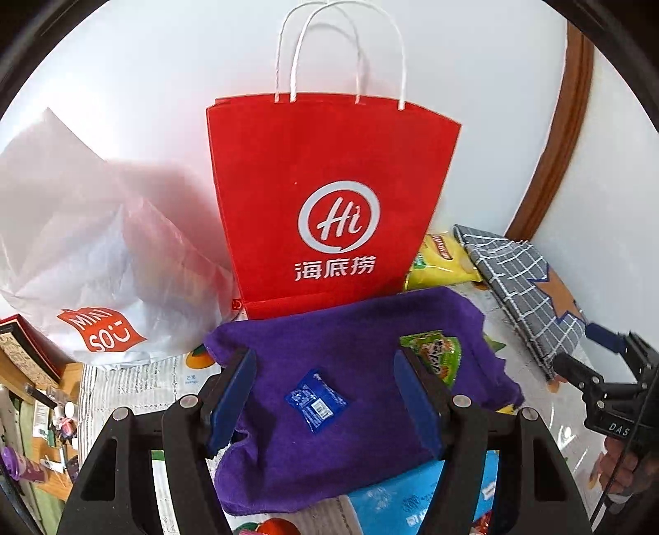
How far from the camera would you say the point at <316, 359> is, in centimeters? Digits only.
29.9
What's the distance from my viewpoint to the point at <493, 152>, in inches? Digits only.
13.9
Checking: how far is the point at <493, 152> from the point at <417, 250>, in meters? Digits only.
0.300
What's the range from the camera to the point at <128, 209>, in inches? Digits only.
6.3
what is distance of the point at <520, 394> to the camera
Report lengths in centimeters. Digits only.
25.6
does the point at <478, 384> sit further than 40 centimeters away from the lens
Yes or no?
no
